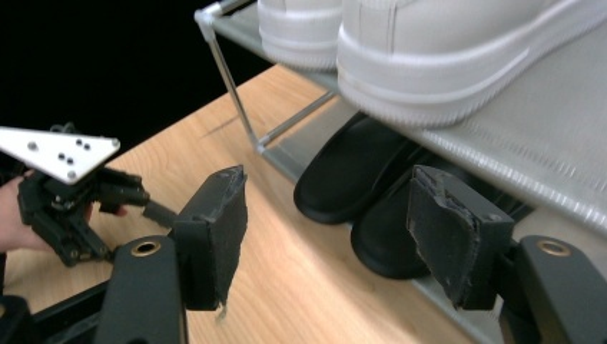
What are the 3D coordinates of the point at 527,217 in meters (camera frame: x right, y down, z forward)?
(0.231, 0.047, 0.317)

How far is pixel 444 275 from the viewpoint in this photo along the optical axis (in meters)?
0.081

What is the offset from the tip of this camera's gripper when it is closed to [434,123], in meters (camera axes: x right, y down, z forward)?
(0.058, -0.031, 0.045)

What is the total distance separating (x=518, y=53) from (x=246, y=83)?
1.570ft

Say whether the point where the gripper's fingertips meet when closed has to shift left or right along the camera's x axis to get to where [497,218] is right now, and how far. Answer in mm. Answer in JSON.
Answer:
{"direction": "right", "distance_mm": 35}

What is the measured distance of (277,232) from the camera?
0.367 metres

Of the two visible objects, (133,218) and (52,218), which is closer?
(52,218)

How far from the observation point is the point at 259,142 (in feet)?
1.485

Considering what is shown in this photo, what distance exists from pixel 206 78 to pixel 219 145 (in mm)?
916

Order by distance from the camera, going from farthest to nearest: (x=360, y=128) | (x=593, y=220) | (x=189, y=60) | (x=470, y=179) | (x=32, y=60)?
(x=189, y=60) > (x=32, y=60) > (x=360, y=128) > (x=470, y=179) > (x=593, y=220)

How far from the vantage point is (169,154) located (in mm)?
491

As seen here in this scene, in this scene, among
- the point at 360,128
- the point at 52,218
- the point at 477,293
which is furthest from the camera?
the point at 360,128

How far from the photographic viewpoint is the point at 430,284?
0.960 ft

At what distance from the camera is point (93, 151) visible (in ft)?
0.951

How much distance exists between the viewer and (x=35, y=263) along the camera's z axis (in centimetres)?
40.5

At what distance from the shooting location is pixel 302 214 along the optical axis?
1.119 feet

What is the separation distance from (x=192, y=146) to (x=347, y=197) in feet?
0.913

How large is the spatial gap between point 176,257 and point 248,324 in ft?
0.917

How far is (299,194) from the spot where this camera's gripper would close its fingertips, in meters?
0.240

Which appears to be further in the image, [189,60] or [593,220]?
[189,60]

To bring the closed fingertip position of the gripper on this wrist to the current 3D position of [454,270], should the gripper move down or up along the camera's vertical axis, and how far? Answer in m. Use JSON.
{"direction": "down", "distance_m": 0.018}

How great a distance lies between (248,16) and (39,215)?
0.877 feet

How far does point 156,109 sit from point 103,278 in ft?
3.284

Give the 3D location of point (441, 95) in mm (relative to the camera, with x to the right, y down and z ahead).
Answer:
(64, -35, 144)

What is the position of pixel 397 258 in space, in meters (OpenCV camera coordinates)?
(0.087, 0.080, 0.285)

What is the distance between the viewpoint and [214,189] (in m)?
0.083

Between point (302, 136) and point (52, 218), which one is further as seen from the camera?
point (302, 136)
